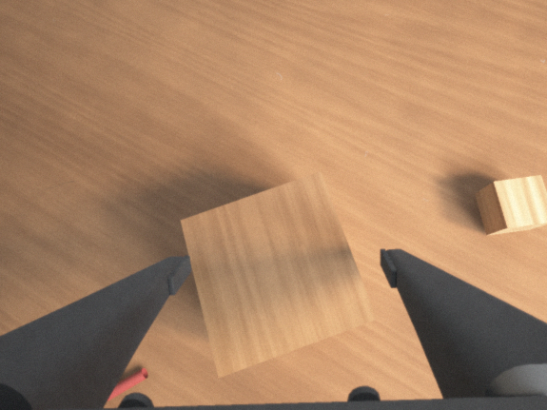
Question: Tell me the sideways offset of the cube at column 515, row 205 relative to the end effector. (in centimetres)
Answer: 11.0 right

Question: From the tips of the fingers, how far is it to the block at column 274, row 274 (centimetres)?
Answer: 0.8

Question: Pixel column 199, row 163 right of the gripper?
Answer: No.

Question: In the direction the gripper is pointing, how far off is pixel column 92, row 258 (centimetres)?
Answer: 6.5

Question: Along the approach axis only, how far from the fingertips to the cube at column 515, row 205 (centimetres)?
Answer: 4.4

Question: remaining end effector advance to pixel column 199, row 163 (centimetres)?
Answer: 9.0

Question: Does the hand have to go higher or lower in its camera image to point at pixel column 199, row 163?
Answer: up

Question: Please give the horizontal and the vertical move that line up the jaws with pixel column 40, row 92. (in centimetres)
Answer: 17.0 left, then 6.5 up

